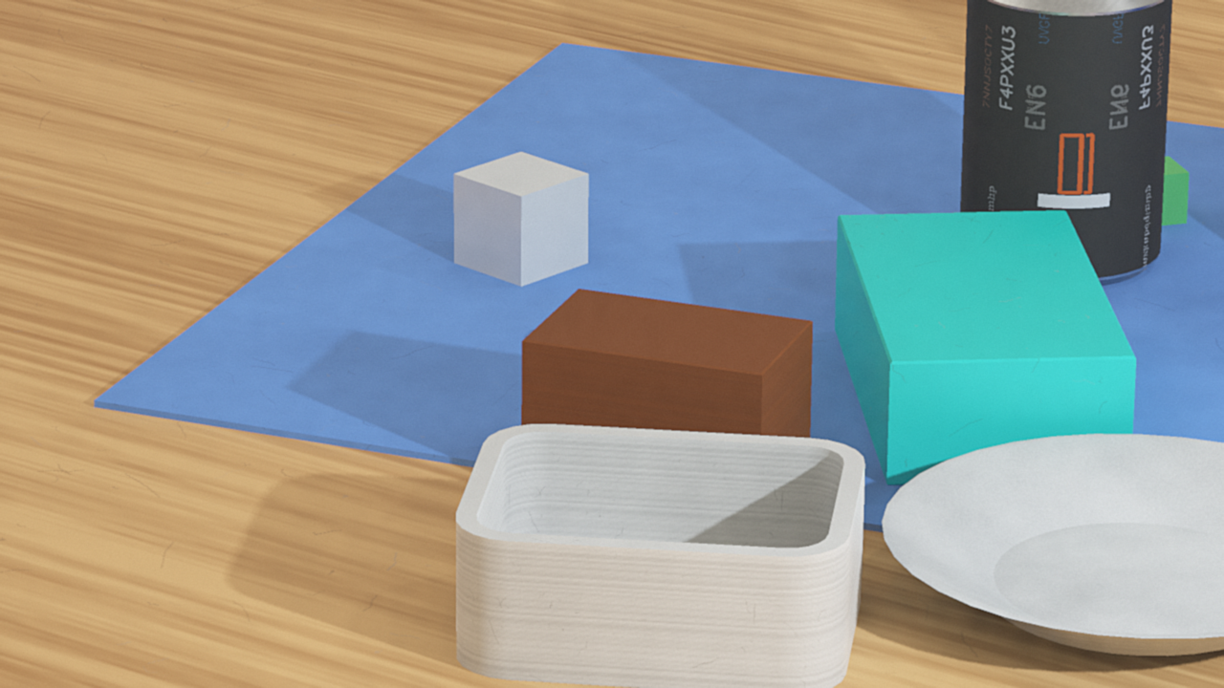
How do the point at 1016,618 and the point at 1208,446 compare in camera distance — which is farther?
the point at 1208,446

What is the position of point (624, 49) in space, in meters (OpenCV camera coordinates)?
(0.005, -0.122, 2.184)

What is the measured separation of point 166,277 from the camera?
6.331 ft

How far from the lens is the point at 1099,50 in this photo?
1883 mm

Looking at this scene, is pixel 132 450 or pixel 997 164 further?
pixel 997 164

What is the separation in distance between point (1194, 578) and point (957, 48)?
22.04 inches

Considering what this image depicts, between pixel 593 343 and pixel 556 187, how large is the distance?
0.204 m

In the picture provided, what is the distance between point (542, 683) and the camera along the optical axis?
5.265 feet

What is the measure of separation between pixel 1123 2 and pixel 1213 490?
0.786 ft

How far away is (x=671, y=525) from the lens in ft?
5.506

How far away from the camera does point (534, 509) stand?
5.516 ft

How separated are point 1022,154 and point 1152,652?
0.327m

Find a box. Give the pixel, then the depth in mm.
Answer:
[975, 334], 1752 mm

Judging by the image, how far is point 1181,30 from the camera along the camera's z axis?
7.264 feet

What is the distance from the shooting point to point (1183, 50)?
2.189 metres

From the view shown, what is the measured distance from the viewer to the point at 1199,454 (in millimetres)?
1724

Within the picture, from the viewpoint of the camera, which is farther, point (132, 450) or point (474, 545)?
point (132, 450)

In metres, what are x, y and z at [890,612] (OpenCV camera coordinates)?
(0.087, 0.084, 1.656)
